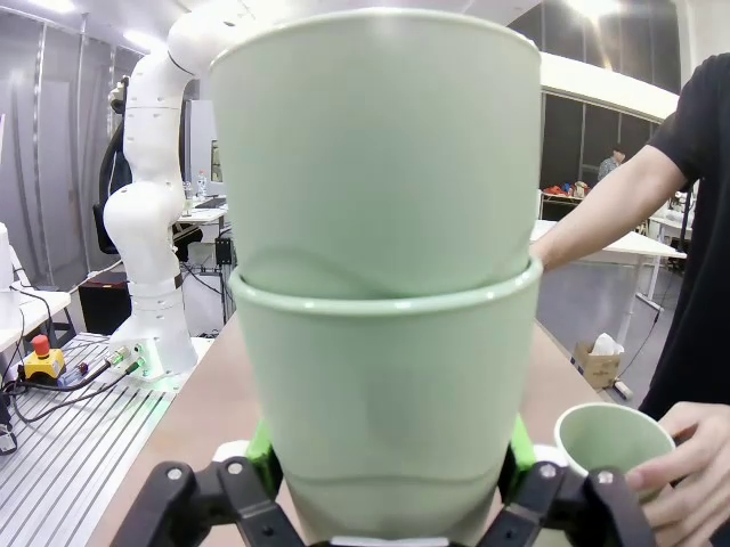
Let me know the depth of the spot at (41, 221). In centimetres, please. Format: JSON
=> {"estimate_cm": 279.0}
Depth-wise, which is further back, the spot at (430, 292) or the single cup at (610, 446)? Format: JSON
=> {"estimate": "single cup at (610, 446)"}
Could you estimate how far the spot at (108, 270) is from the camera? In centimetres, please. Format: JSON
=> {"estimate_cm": 234.8}
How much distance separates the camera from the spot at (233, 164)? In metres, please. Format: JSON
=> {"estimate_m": 0.075}
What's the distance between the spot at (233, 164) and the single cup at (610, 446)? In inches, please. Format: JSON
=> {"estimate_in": 11.8}
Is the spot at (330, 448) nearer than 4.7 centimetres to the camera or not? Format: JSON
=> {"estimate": false}
